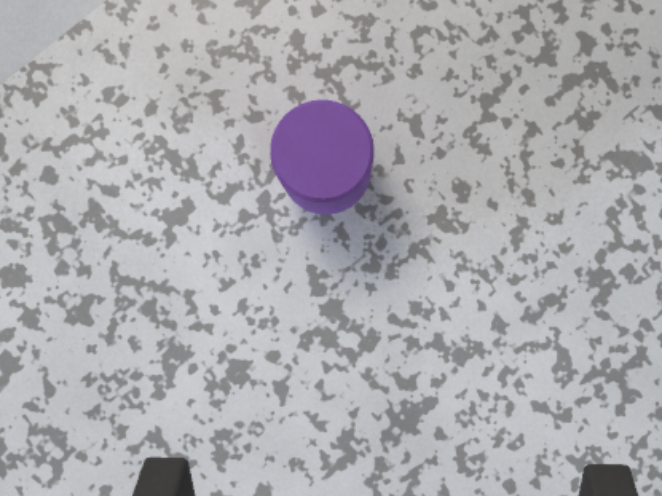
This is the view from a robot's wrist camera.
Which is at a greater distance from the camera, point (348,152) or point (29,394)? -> point (29,394)
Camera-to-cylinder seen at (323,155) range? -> 18.9 centimeters
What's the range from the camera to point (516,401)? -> 21.5 centimeters
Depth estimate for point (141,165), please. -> 22.1 centimeters
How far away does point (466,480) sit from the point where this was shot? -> 21.4 centimeters
